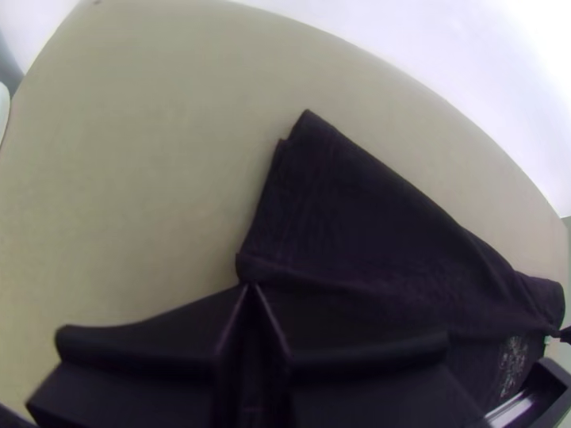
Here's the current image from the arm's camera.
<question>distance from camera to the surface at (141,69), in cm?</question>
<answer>About 15.4 centimeters</answer>
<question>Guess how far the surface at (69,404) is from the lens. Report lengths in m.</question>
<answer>About 0.024 meters</answer>
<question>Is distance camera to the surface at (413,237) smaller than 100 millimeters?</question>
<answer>No</answer>
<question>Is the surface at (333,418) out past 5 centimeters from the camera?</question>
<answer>No</answer>
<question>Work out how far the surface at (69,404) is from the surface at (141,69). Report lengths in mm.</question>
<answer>About 197 millimeters</answer>
